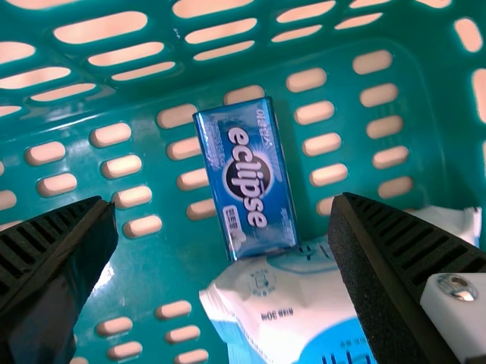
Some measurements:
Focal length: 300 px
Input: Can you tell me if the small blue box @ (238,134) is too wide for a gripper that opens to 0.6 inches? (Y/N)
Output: Y
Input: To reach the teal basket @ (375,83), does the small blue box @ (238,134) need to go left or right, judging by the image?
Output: right
